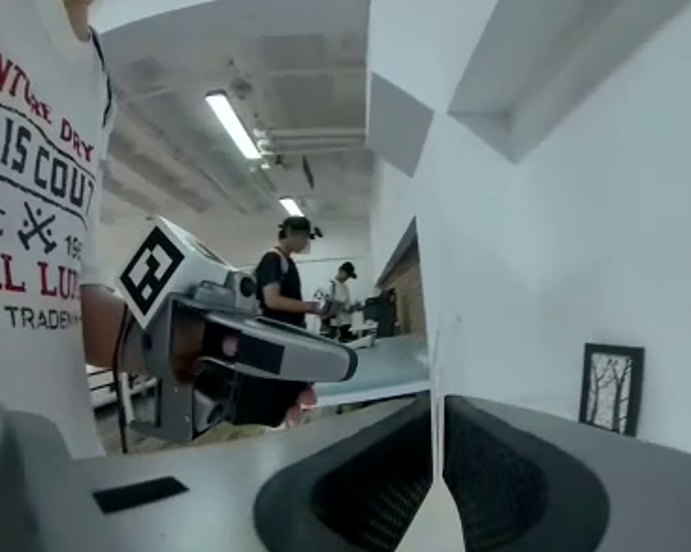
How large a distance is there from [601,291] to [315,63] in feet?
8.447

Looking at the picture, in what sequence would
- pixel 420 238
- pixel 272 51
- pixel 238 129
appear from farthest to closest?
pixel 238 129, pixel 272 51, pixel 420 238

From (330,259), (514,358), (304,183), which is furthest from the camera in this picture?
(330,259)

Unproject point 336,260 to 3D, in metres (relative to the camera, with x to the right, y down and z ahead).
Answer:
(-0.175, -0.270, 5.294)

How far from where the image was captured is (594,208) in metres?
0.336

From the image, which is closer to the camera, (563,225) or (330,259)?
(563,225)

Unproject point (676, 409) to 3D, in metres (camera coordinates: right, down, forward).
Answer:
(0.402, 0.192, 0.187)

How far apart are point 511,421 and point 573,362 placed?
51.5 cm

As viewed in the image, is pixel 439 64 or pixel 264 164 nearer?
pixel 439 64

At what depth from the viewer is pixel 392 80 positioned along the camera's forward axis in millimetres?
634

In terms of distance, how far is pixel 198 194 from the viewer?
162.70 inches

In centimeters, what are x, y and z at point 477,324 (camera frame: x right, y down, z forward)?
(26.8, 10.7, 54.6)

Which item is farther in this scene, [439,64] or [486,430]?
[439,64]

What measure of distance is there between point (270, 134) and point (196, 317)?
9.978 ft

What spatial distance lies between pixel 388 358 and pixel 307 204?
3.595m

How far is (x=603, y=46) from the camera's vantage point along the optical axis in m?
0.240

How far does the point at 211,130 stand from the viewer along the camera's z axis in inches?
117.08

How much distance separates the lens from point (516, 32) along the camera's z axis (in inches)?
13.48

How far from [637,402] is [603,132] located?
1.396 ft

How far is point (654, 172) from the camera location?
21.0 cm

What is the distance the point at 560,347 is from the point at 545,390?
5.06 inches

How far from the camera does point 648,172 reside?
0.719 ft

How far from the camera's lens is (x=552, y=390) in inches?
18.83
